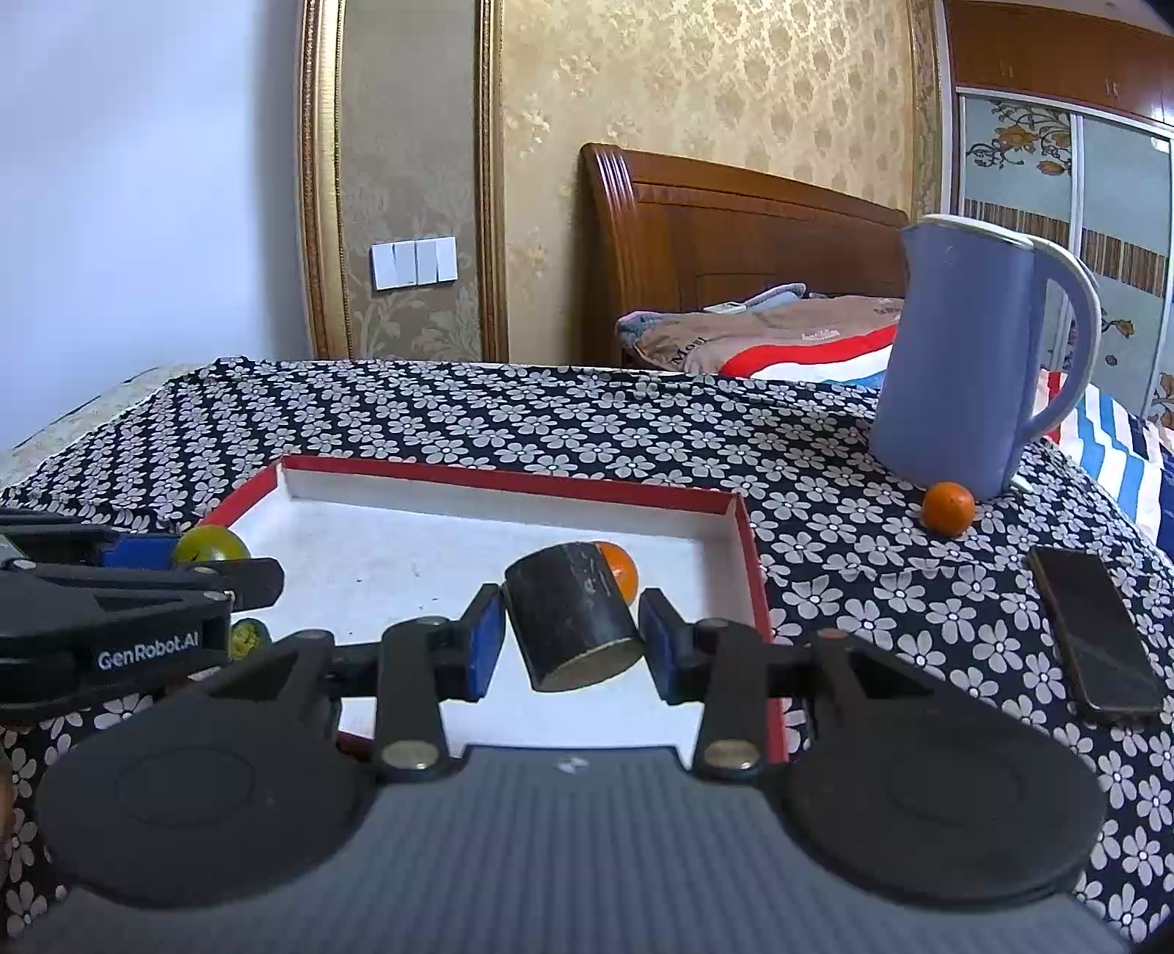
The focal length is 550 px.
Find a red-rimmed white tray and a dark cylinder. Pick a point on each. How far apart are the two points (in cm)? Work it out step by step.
Red-rimmed white tray: at (376, 544), depth ≈ 32.8 cm
Dark cylinder: at (577, 634), depth ≈ 12.1 cm
Gap in the image plane ≈ 12.4 cm
Depth gap = 32.8 - 12.1 = 20.7 cm
Straight-line distance = √(gap in the image plane² + depth gap²) = √(12.4² + 20.7²) = 24.1 cm
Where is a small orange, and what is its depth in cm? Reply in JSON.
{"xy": [947, 508], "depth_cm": 33.0}
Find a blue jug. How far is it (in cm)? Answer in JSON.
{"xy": [955, 402], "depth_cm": 37.2}
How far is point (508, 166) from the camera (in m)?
1.061
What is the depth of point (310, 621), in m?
0.265
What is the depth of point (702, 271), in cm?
132.1
